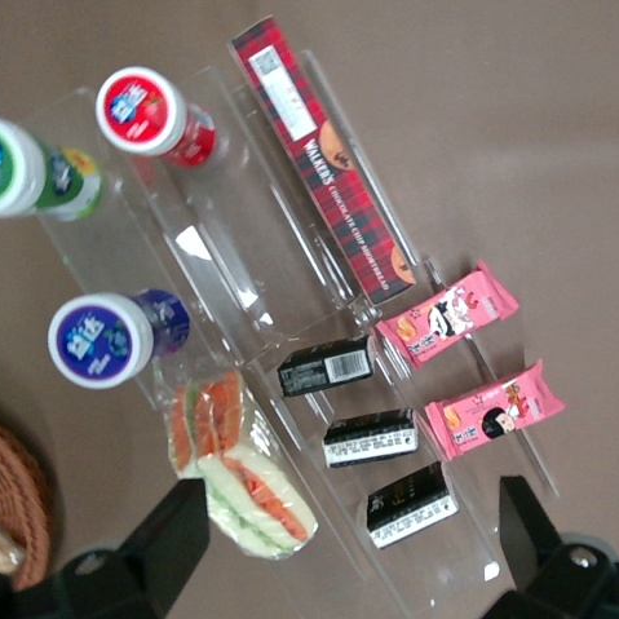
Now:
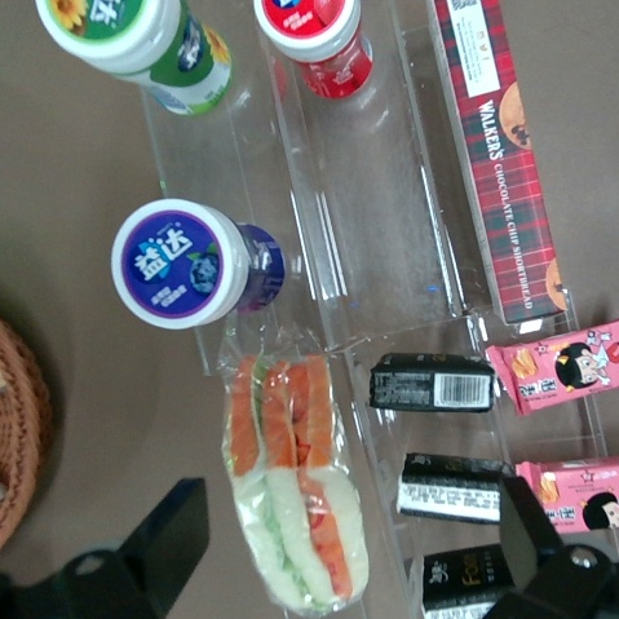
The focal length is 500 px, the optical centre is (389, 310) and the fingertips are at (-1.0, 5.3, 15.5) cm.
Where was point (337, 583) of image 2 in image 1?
[291, 528]
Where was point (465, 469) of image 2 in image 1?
[371, 422]
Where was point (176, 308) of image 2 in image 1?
[107, 372]
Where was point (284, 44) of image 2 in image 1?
[134, 149]
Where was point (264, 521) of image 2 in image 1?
[211, 495]
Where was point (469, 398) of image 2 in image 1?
[354, 370]
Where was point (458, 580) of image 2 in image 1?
[389, 504]
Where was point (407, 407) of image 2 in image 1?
[314, 389]
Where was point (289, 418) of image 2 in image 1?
[212, 423]
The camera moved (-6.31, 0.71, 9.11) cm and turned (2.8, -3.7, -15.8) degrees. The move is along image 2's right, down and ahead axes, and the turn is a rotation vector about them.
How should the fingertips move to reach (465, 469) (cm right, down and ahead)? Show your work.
In image 1: (371, 422)
Lens distortion: small
Without the rotation = (371, 422) rotated by (-2.8, 3.7, 15.8) degrees = (369, 443)
Disparity in x = 369 − 465 = -96 px
Pixels from centre = 369 − 389 = -20 px
Depth = (focal length × move right − pixels from centre × move ahead) ÷ disparity = (500 × (-6.31) − (-20) × 9.11) ÷ (-96) = (-3155 − (-182.2)) ÷ (-96) = -2972.8 ÷ (-96) = 31.0 cm
Right of the camera = (x − centre x) × depth ÷ focal length = (465 − 389) × 31.0 ÷ 500 = 4.7 cm
Down from the camera = (y − centre y) × depth ÷ focal length = (469 − 310) × 31.0 ÷ 500 = 9.9 cm
From the fingertips = (right, down, depth) − fingertips = (4.7, 9.9, 31.0) − (-1.0, 5.3, 15.5) = (5.7, 4.6, 15.5) cm
If I closed now, would that point be between the fingertips? no
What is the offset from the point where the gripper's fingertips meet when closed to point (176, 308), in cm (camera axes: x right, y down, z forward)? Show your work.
In image 1: (107, 372)
Lens distortion: small, but the parallax is too slight for a reliable depth
Depth by eye ≈ 20.7 cm
Right of the camera = (x − centre x) × depth ÷ focal length = (176 − 389) × 20.7 ÷ 500 = -8.8 cm
Down from the camera = (y − centre y) × depth ÷ focal length = (308 − 310) × 20.7 ÷ 500 = -0.1 cm
From the fingertips = (right, down, depth) − fingertips = (-8.8, -0.1, 20.7) − (-1.0, 5.3, 15.5) = (-7.8, -5.4, 5.2) cm
If I closed now, would that point be between the fingertips? no
